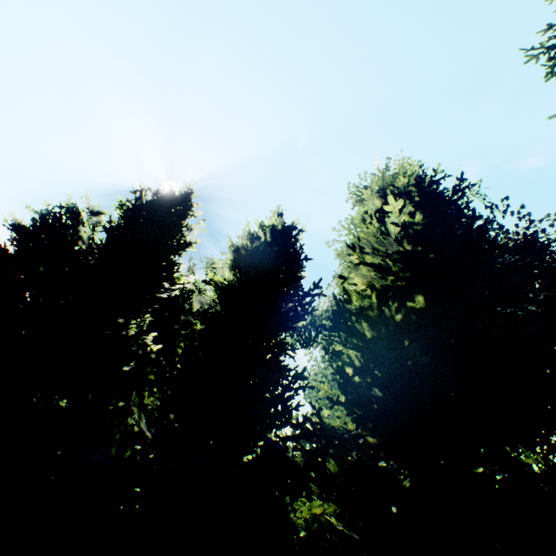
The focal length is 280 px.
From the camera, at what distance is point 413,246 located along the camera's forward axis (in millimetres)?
8508

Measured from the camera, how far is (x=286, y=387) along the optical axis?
680 cm

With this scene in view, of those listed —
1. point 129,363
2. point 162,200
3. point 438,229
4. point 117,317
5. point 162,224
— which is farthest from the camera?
point 162,200

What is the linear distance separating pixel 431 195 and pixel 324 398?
2011cm

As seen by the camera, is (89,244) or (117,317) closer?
(117,317)

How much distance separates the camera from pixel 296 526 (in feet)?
19.1

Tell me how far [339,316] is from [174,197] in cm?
988

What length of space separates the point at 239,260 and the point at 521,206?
20775mm

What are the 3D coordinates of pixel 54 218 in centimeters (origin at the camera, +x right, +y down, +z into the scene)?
(-925, -246, 1149)

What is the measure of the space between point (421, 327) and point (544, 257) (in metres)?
17.9

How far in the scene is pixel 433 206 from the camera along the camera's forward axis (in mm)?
9312

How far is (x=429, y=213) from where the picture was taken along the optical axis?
9422mm

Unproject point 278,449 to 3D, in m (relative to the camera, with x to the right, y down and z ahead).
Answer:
(0.01, 3.48, 5.64)

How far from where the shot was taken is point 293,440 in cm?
627

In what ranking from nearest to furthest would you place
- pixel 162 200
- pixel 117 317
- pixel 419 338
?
pixel 419 338
pixel 117 317
pixel 162 200

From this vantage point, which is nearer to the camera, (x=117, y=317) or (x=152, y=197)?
(x=117, y=317)

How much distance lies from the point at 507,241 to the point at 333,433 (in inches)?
897

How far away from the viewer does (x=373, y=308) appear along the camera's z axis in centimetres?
712

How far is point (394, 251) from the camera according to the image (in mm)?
8117

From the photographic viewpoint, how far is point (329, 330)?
21.0 feet

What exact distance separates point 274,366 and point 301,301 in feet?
7.18

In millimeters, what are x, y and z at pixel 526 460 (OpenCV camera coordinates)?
(6245, 4583, 7000)

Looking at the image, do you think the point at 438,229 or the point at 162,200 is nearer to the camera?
the point at 438,229
